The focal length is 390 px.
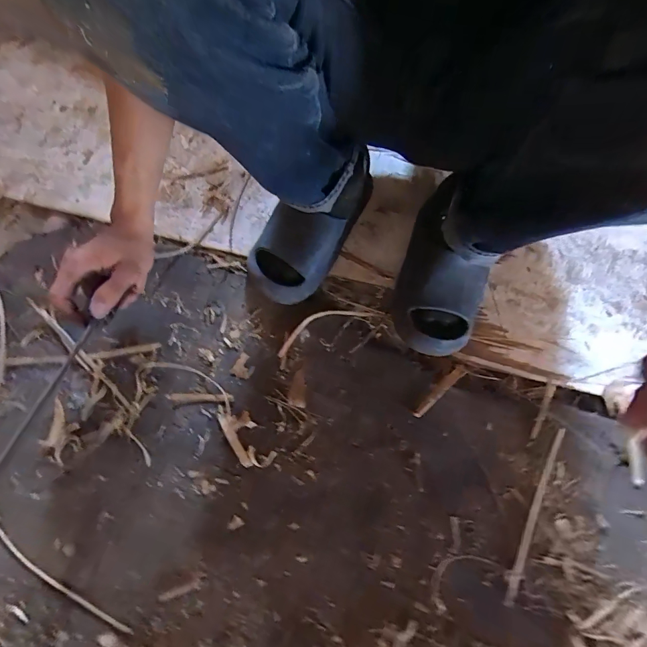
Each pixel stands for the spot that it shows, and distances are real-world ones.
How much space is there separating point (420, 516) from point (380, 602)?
0.105 metres

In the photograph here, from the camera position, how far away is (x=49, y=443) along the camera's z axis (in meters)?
0.511

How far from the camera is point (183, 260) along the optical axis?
60.7cm

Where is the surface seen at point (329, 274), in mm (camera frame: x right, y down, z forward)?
(10, -75, 598)

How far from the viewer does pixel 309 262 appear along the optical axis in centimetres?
54.9

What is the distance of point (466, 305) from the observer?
53.1 centimetres

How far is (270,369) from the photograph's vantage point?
54.1 centimetres

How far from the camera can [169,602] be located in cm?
45.5

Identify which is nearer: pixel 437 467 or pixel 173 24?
pixel 173 24

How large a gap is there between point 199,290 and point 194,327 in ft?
0.200

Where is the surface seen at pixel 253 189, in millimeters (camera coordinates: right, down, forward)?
(-119, -227, 655)

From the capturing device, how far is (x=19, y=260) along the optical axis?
23.19 inches

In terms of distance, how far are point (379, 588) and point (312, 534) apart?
0.319 ft

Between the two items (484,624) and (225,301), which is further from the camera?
(225,301)

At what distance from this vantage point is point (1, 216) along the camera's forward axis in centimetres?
63.7

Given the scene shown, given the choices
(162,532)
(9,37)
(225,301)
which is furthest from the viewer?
(9,37)

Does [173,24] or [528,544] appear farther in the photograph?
[528,544]

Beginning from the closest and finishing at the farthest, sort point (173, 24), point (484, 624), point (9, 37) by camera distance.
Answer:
point (173, 24), point (484, 624), point (9, 37)

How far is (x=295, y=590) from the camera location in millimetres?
457

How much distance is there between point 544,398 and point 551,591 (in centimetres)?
22.3

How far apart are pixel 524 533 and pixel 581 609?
92 millimetres

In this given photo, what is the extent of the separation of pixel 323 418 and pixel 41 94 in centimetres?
77.7

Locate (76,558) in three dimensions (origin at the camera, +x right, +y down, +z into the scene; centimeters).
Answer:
(-30.7, 29.1, 47.9)
